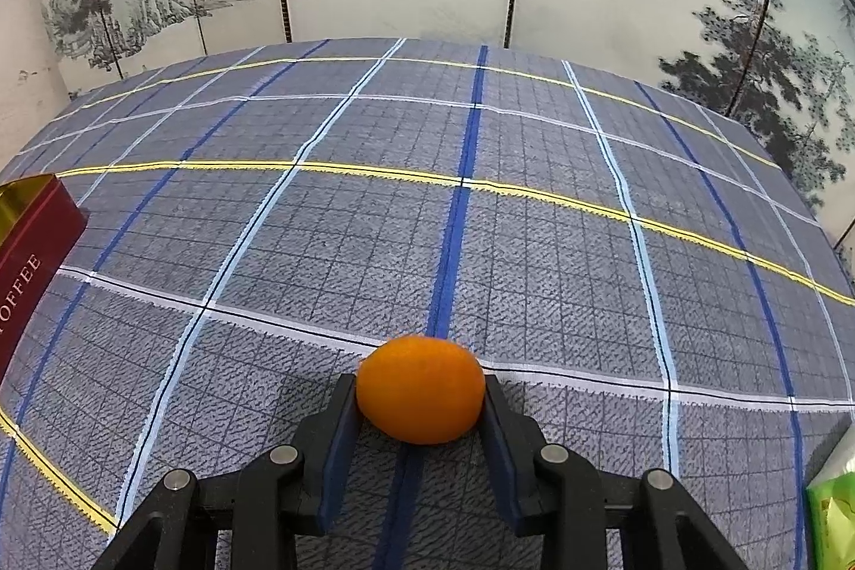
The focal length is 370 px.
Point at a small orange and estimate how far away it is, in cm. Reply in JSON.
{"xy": [420, 388], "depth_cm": 9.7}
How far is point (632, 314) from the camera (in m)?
0.148
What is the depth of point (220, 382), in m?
0.127
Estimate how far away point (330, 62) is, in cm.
33.5
